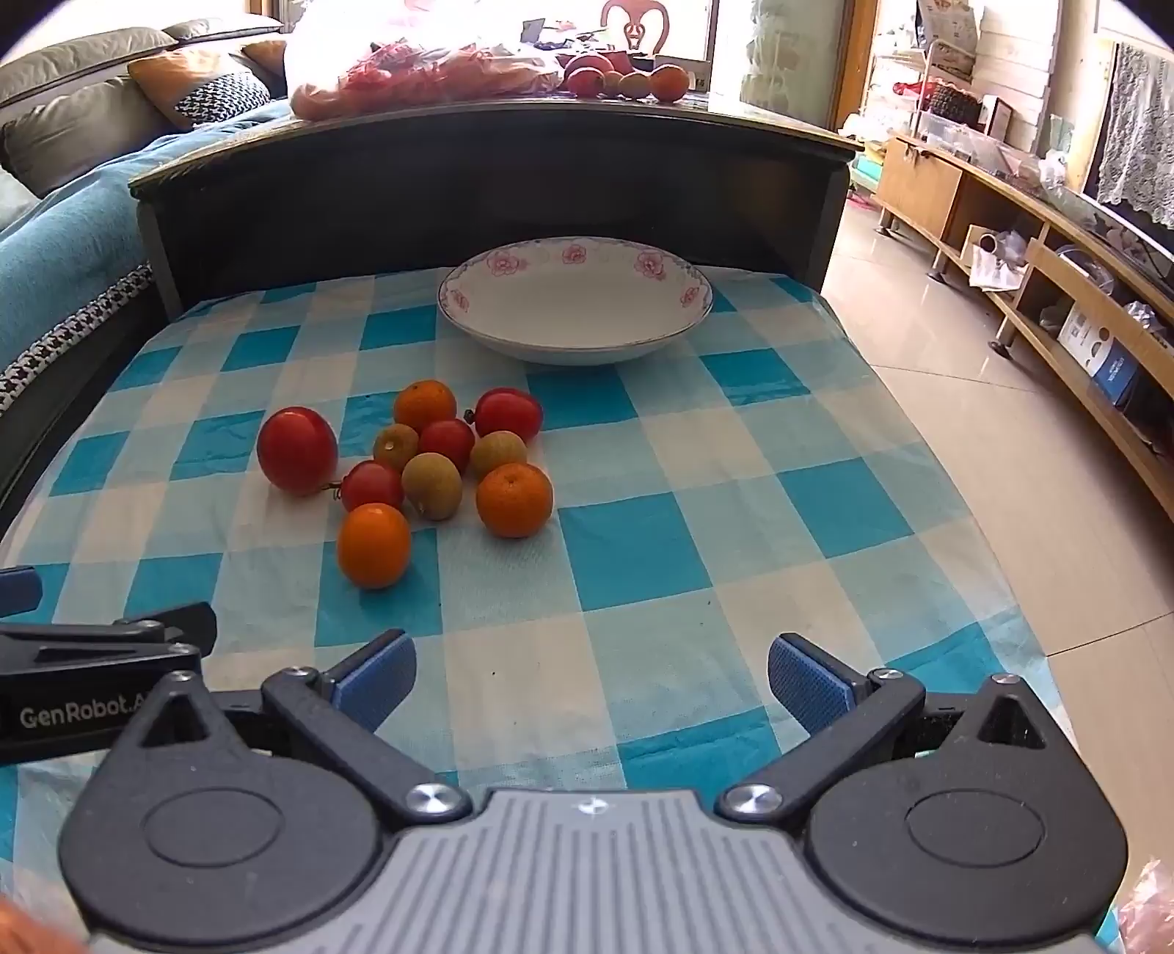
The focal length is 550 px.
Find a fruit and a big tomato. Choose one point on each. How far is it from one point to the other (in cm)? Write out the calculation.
Fruit: at (515, 498), depth ≈ 22.8 cm
Big tomato: at (295, 442), depth ≈ 23.2 cm
Difference in the image plane ≈ 11.2 cm
Depth difference = 23.2 − 22.8 = 0.4 cm
Straight-line distance = √(difference in the image plane² + depth difference²) = √(11.2² + 0.4²) = 11.2 cm
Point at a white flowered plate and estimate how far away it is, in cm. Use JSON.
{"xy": [580, 299], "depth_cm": 37.9}
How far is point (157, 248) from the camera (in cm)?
35.0
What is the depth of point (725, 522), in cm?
24.7
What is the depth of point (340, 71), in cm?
29.3
